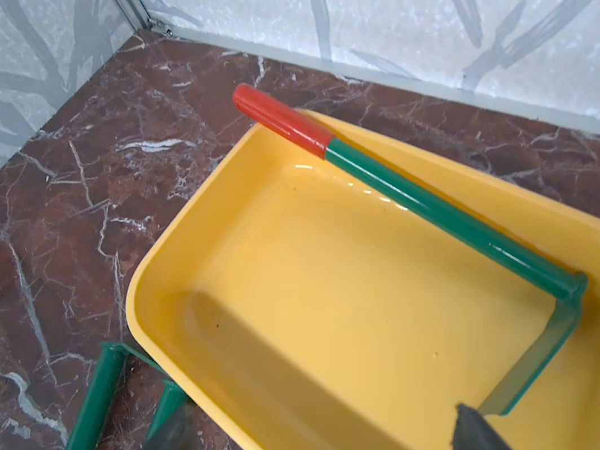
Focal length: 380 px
Now find how far the spot at pixel (215, 234) is from the spot at pixel (308, 369). Measure in inches.
Answer: 6.1 in
what depth is the spot at pixel (288, 112) at
Measure in inches.
Answer: 14.1 in
Can you tell if the spot at pixel (33, 84) is closer to the camera than the spot at pixel (497, 344)?
Answer: no
The spot at pixel (215, 234) or the spot at pixel (308, 369), farther from camera?
Answer: the spot at pixel (215, 234)
How far does the camera sit from the spot at pixel (126, 413)? Measure in inches.
Answer: 14.4 in
Give an estimate of the distance between the spot at pixel (288, 112) and the spot at pixel (135, 9). Measure in inches.
Answer: 19.8 in
